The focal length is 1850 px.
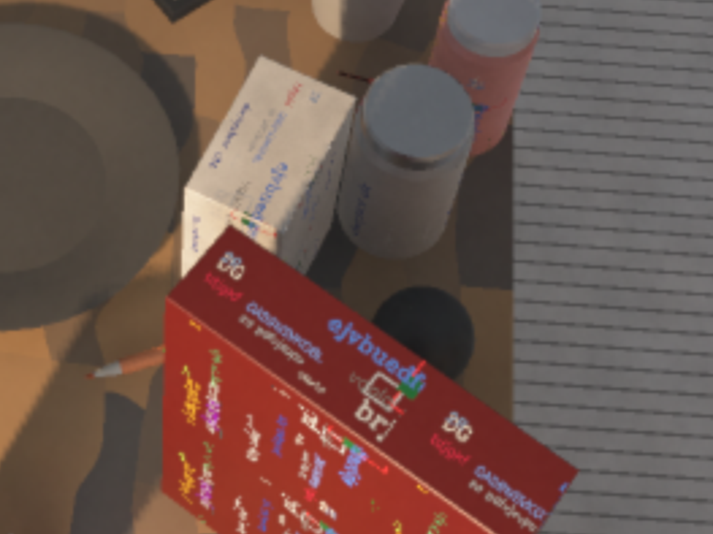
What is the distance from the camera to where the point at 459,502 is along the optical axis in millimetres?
845

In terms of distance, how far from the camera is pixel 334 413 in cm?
85.8

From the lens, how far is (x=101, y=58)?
124.8cm

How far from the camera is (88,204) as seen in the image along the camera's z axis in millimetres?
1217

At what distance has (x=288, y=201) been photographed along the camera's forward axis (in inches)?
41.17
